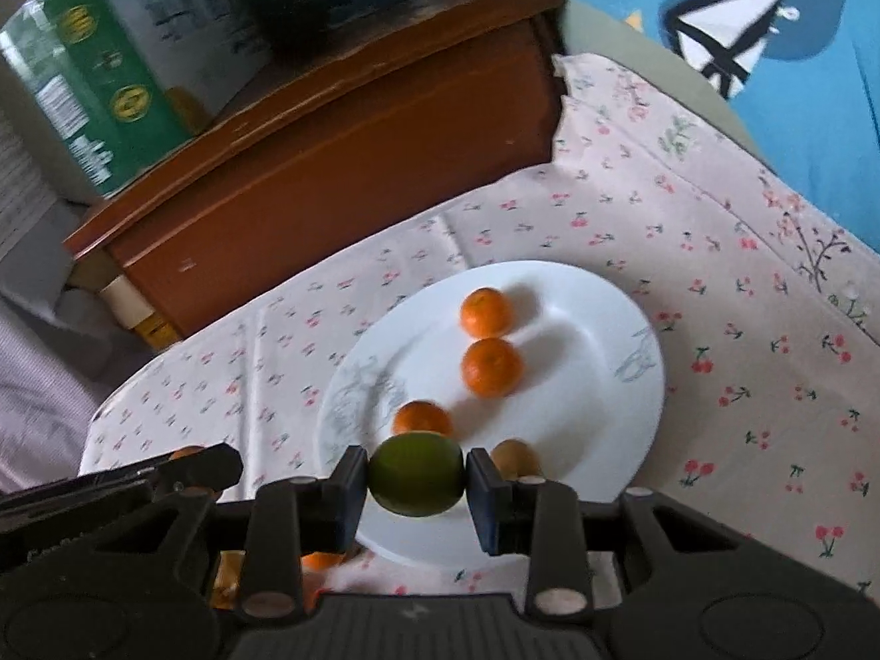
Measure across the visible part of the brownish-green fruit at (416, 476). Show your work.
Real size ≈ 2.4 cm
Endpoints: (416, 432), (416, 516)
Apparent size = 516 - 432 = 84 px
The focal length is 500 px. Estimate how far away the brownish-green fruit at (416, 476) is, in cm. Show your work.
Depth = focal length * real size / apparent size = 500 * 2.4 / 84 = 14.3 cm
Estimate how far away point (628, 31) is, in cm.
24.1
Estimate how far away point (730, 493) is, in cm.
18.1
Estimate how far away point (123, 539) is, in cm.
6.9
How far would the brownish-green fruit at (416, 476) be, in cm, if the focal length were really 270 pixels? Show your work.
Depth = focal length * real size / apparent size = 270 * 2.4 / 84 = 7.7 cm
